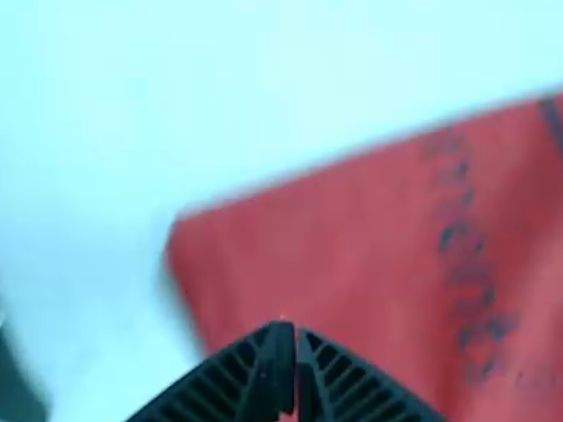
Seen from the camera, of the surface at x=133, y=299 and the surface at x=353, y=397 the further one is the surface at x=133, y=299.
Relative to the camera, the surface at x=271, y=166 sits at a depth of 20.5cm.
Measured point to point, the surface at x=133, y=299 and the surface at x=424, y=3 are 13.4cm apart.
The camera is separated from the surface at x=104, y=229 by 21.5cm.
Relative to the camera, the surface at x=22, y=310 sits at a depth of 21.9cm.
